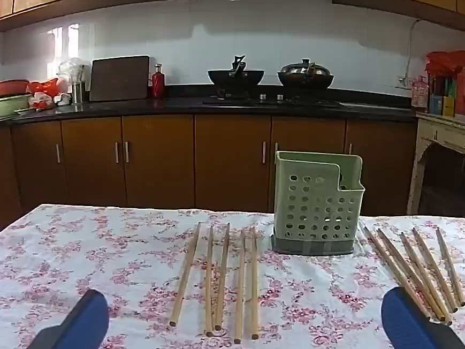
The wooden chopstick seen at (x=193, y=242) sits 506 mm from the camera.
The green perforated utensil holder seen at (x=318, y=189) sits 449 mm from the camera.
The true width of the green perforated utensil holder seen at (x=318, y=189) is 126 mm.
